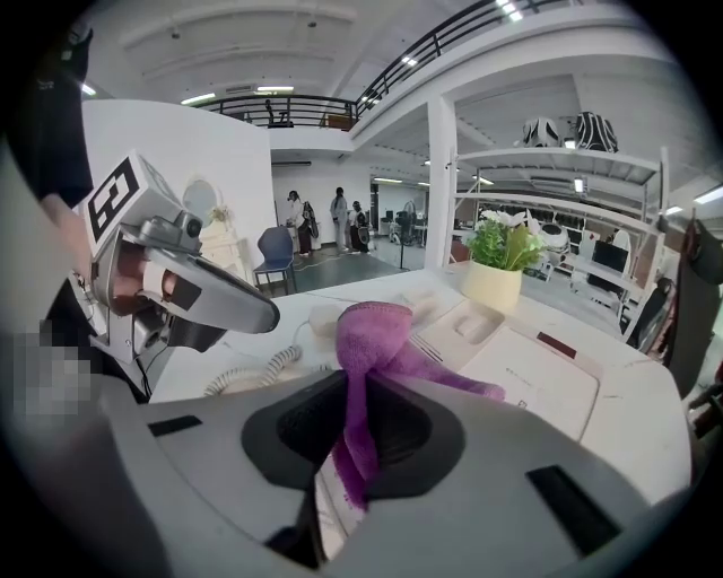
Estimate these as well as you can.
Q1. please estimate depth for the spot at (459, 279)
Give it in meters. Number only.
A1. 0.43

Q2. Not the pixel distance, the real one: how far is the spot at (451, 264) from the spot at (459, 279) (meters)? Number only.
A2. 1.82

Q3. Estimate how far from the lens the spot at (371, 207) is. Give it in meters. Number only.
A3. 5.05

